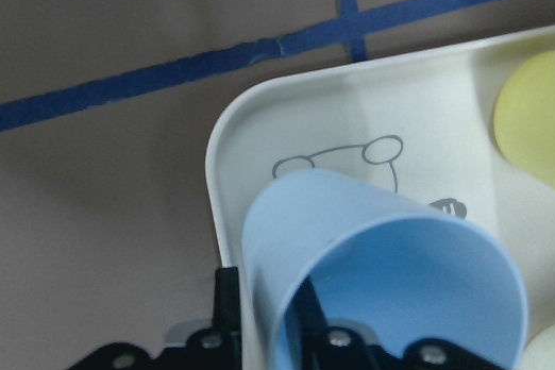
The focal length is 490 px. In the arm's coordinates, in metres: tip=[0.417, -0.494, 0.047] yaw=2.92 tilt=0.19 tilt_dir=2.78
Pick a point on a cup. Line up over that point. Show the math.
Cup: pixel (382, 291)
Where the gripper would land: (235, 249)
Gap right in the picture ≈ 0.051 m
Gap up in the picture ≈ -0.011 m
Picture right, in the arm's axes = (cos(yaw), sin(yaw)) = (cos(2.92), sin(2.92)) = (-0.976, 0.220)
Picture up, in the arm's axes = (-sin(yaw), cos(yaw)) = (-0.220, -0.976)
Move = gap right × picture right + gap up × picture up = 0.051 × (-0.976, 0.220) + (-0.011) × (-0.220, -0.976) = (-0.047, 0.022) m
New position = tip + move = (0.417, -0.494) + (-0.047, 0.022) = (0.370, -0.472) m
Distance to move = √((-0.047)² + 0.022²) = 0.052 m
Already lined up (within 0.02 m)? 0.052 ≥ 0.02, so no
